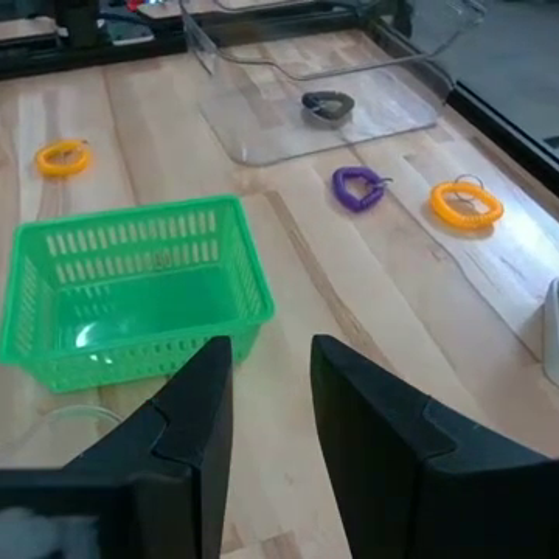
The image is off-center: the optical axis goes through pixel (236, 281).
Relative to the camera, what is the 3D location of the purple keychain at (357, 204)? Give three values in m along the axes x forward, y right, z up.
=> (0.426, 0.104, 0.060)
